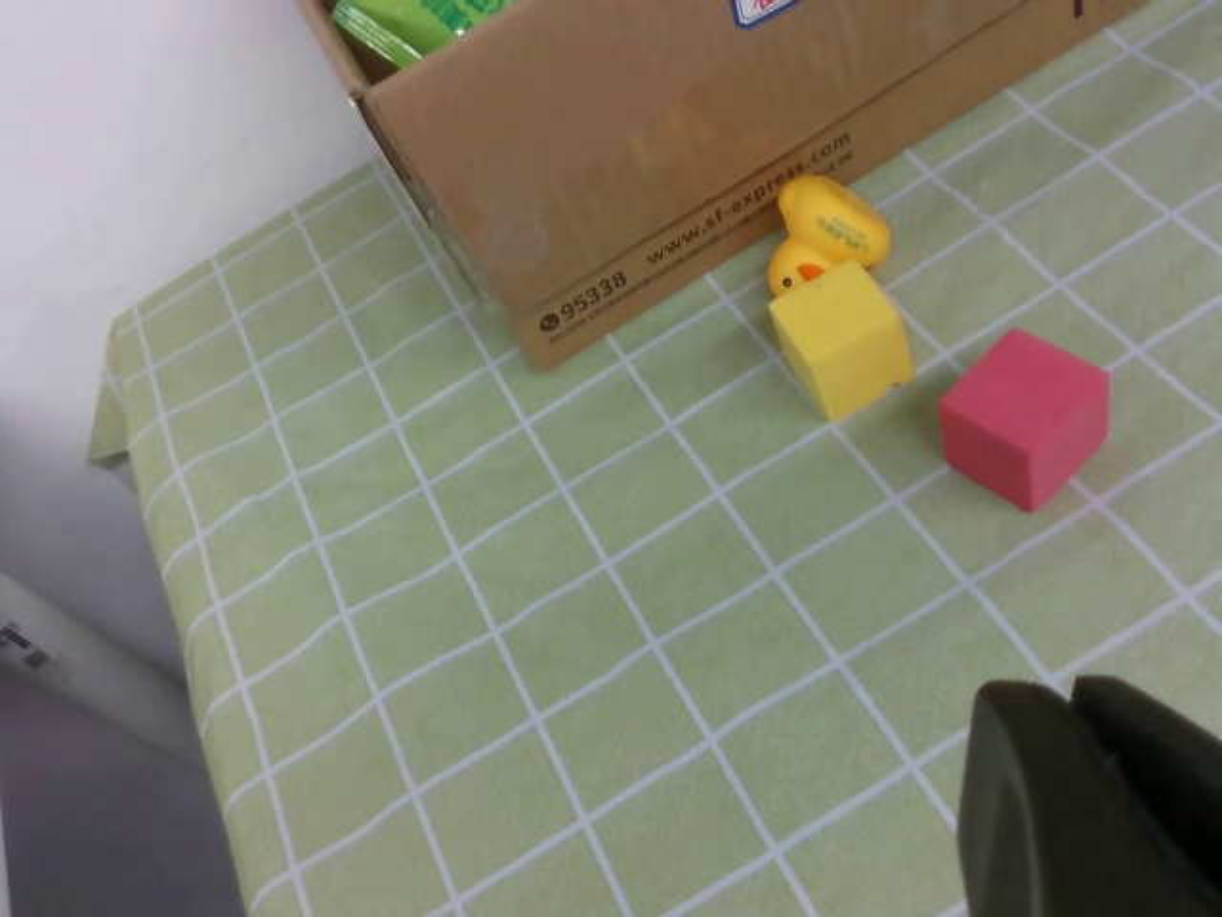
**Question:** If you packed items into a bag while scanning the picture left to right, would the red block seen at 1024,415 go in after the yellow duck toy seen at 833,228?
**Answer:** yes

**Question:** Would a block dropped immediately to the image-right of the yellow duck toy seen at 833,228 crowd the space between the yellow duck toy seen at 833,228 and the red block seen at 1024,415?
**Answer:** yes

